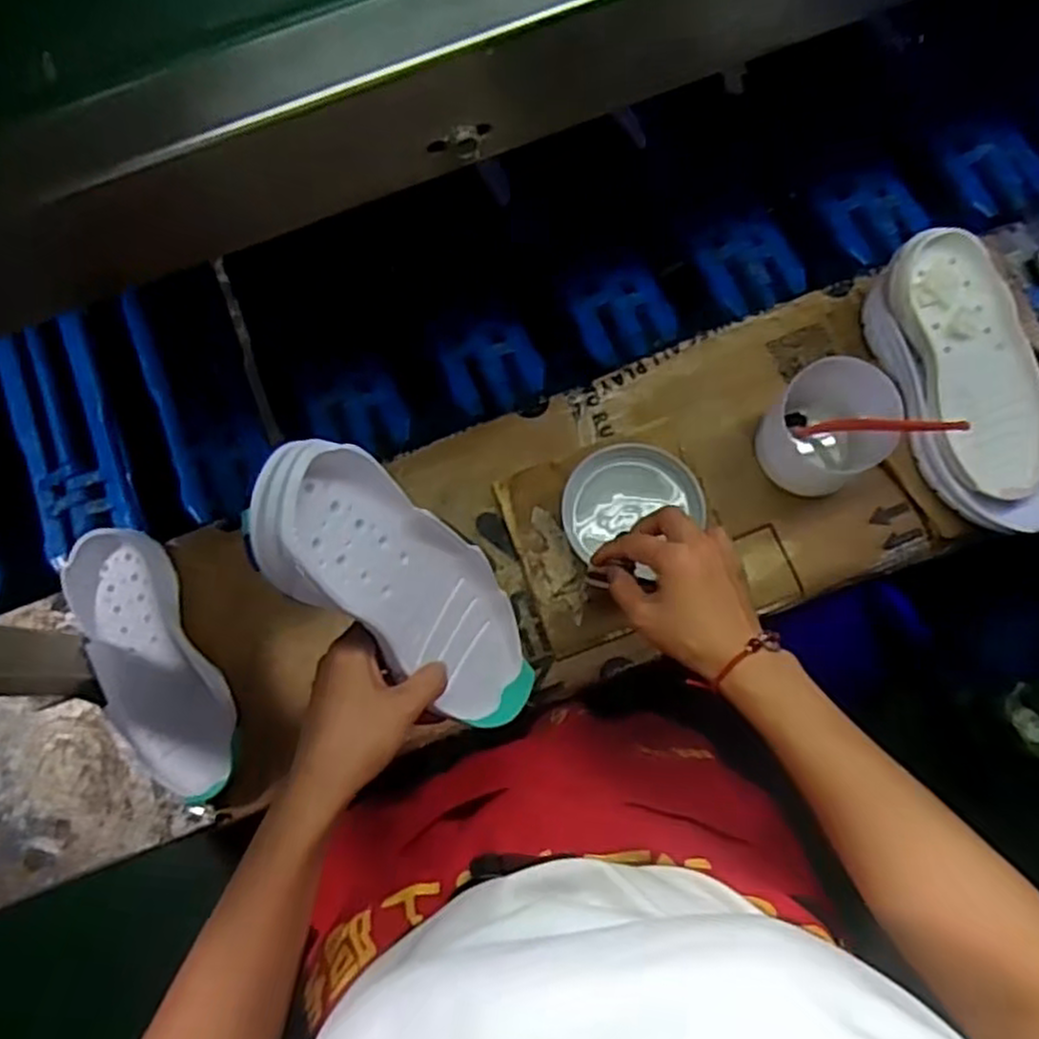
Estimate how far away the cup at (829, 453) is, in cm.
62.2
